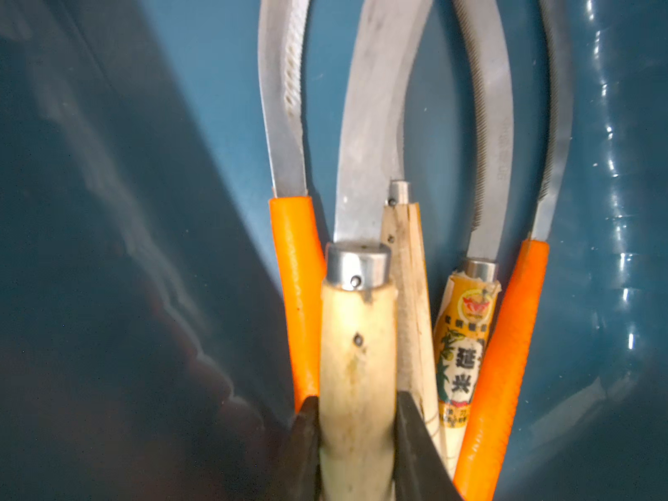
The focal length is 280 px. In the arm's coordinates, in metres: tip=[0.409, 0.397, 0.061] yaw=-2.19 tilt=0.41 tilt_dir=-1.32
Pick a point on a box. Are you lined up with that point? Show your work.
Box: pixel (88, 217)
Where the gripper would land: (359, 409)
Offset right in the image ≈ -0.080 m
Offset up in the image ≈ 0.060 m
Image right, in the arm's axes = (cos(yaw), sin(yaw)) = (cos(-2.19), sin(-2.19)) = (-0.580, -0.814)
Image up, in the arm's axes = (-sin(yaw), cos(yaw)) = (0.814, -0.580)
Move = offset right * image right + offset up * image up = -0.080 * (-0.580, -0.814) + 0.060 * (0.814, -0.580) = (0.095, 0.030) m
Goal = tip + move = (0.409, 0.397) + (0.095, 0.030) = (0.504, 0.427) m
Length of the move = sqrt(0.095^2 + 0.030^2) = 0.100 m
Lined up (within 0.02 m)? 0.100 >= 0.02, so no
